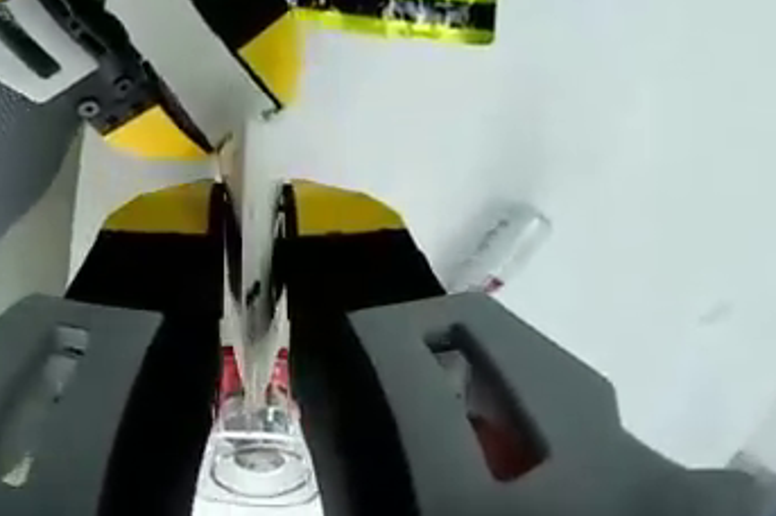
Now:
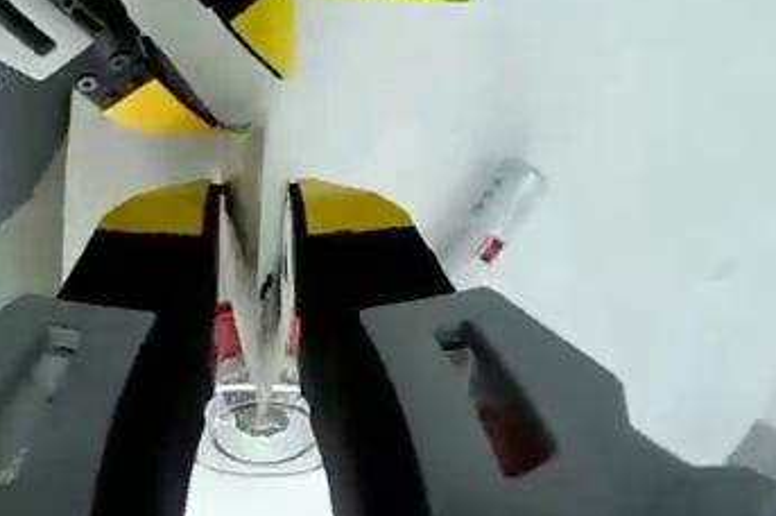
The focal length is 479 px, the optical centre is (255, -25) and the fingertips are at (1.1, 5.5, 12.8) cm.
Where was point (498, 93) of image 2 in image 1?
[512, 136]
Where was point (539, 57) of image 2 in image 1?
[554, 102]
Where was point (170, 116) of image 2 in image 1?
[169, 142]
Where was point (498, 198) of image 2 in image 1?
[502, 239]
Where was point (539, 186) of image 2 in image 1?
[543, 230]
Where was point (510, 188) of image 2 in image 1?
[514, 231]
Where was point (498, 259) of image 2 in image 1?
[498, 292]
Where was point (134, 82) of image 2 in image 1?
[135, 109]
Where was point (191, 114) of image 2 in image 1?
[189, 141]
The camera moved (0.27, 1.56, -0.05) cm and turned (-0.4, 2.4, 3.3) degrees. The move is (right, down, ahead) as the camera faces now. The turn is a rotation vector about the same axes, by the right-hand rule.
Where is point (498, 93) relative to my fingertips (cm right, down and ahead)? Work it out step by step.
Match in image 1: (512, 136)
Lens distortion: too large to triangulate
Estimated depth: about 25.2 cm
Right of the camera: about 14.4 cm
Down from the camera: about 7.0 cm
Offset = (right, down, depth) - fingertips = (14.4, 7.0, 25.2) - (1.1, 5.5, 12.8) = (13.3, 1.5, 12.4) cm
Between the fingers? no
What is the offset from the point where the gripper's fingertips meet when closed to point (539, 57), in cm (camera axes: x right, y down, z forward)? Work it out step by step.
Match in image 1: (554, 102)
Lens distortion: too large to triangulate
Estimated depth: about 25.5 cm
Right of the camera: about 17.5 cm
Down from the camera: about 5.0 cm
Offset = (right, down, depth) - fingertips = (17.5, 5.0, 25.5) - (1.1, 5.5, 12.8) = (16.4, -0.5, 12.7) cm
Between the fingers? no
